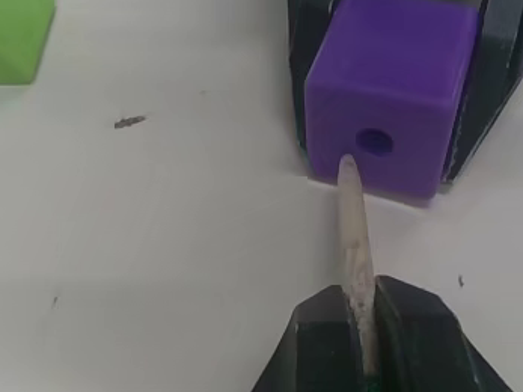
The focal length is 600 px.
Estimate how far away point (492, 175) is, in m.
0.126
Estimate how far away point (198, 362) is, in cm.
10.6
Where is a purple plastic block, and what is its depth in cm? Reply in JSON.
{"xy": [386, 79], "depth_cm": 10.5}
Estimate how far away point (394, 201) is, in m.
0.123
